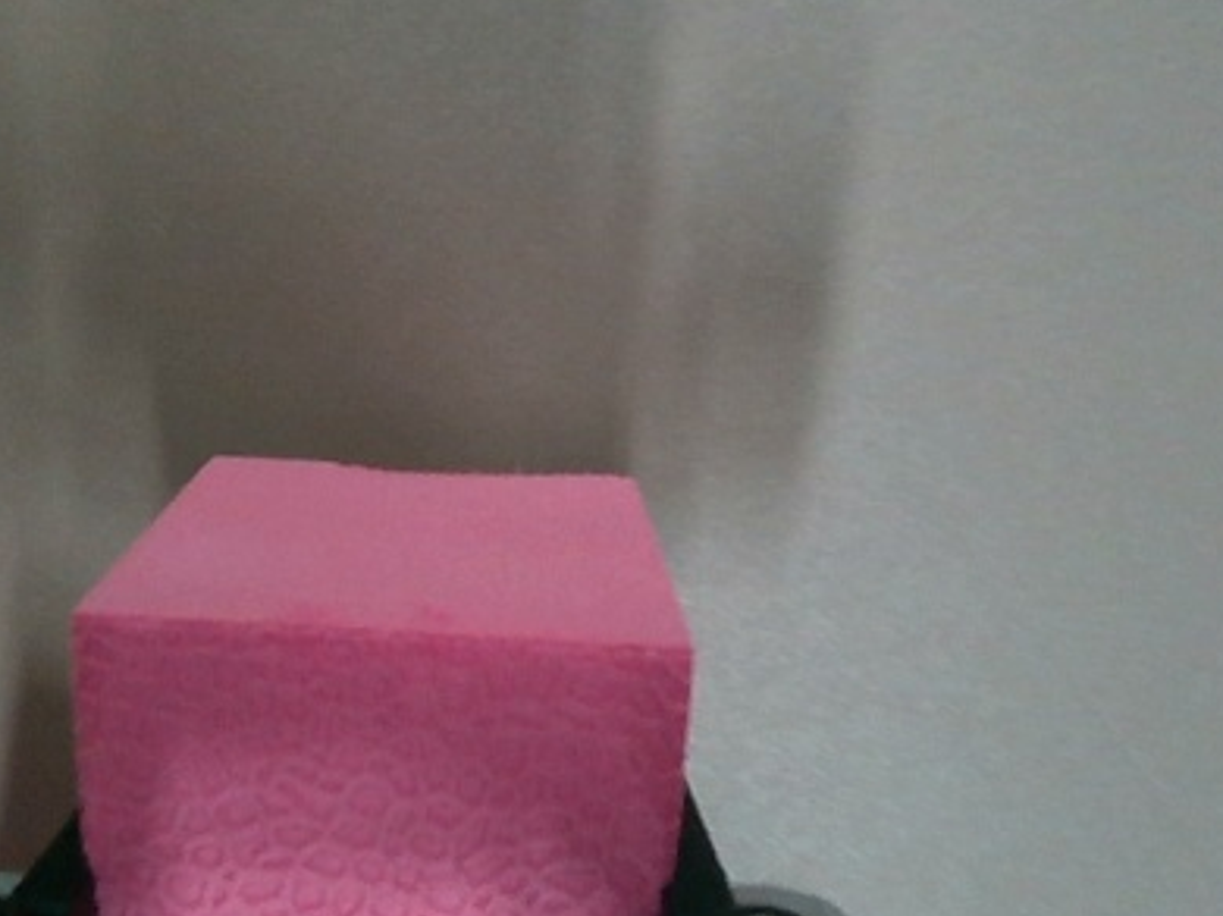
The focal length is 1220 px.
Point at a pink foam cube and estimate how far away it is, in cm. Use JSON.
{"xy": [384, 701], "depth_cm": 11.5}
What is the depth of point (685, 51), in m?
0.171
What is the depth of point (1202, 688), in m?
0.185
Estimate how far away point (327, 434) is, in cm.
18.9
